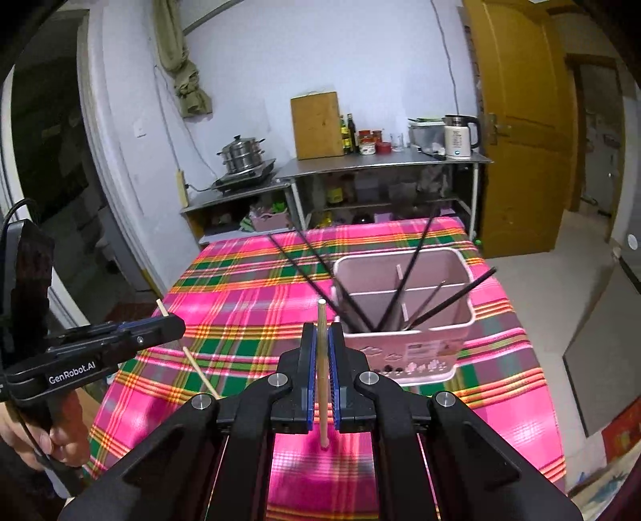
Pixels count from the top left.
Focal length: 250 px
camera range to the pink utensil holder near (405,353):
24 centimetres
the stacked steamer pot near (240,154) depth estimate:
129 centimetres
deeper of the spot at (393,142) and the steel kitchen counter near (385,162):
the spot at (393,142)
foreground pick, the spot at (307,417) vs the spot at (360,467):
the spot at (307,417)
depth at the white kettle near (459,136):
97 centimetres
Euclidean the white kettle near (459,136)–the steel kitchen counter near (385,162):
43 centimetres
depth reading for the spot at (397,81):
118 centimetres
depth reading for the spot at (463,224):
131 centimetres
